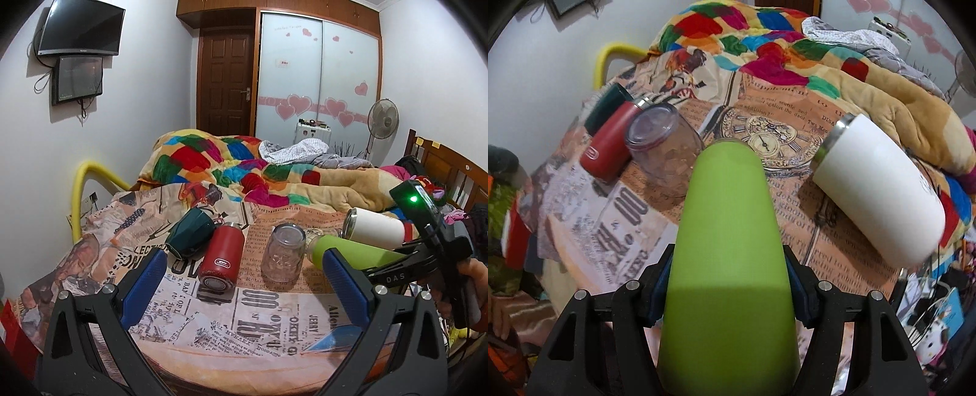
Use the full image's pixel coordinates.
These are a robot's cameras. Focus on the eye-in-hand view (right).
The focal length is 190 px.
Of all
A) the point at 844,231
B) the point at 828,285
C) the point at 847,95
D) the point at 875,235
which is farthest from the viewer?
the point at 847,95

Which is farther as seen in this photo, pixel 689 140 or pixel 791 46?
pixel 791 46

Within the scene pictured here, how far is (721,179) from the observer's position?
0.390 feet

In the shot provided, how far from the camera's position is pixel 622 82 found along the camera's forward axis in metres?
0.504

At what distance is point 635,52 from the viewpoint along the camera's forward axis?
0.914 m

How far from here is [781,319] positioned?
0.065 metres

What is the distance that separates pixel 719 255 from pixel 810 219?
0.126 metres

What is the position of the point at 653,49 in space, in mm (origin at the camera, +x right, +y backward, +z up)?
(-310, -560, 643)

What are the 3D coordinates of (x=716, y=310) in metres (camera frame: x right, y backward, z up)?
(-0.004, -0.065, -0.043)

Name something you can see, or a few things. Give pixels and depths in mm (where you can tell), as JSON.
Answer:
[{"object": "white tumbler", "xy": [881, 195], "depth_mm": 103}, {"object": "lime green cup", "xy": [729, 243], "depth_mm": 86}, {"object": "clear glass cup", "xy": [665, 146]}, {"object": "dark green cup", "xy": [605, 107], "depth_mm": 216}, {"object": "red flask", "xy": [610, 149], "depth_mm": 195}]

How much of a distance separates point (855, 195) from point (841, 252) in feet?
0.218

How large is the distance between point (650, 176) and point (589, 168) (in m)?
0.097

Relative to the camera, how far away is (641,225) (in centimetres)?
20.1

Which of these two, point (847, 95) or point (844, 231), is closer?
point (844, 231)

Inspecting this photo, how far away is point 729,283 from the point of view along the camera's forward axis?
0.073 m

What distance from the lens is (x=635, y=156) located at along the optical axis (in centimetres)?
14.7

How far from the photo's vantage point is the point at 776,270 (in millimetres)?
82

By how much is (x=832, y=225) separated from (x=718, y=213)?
5.17 inches
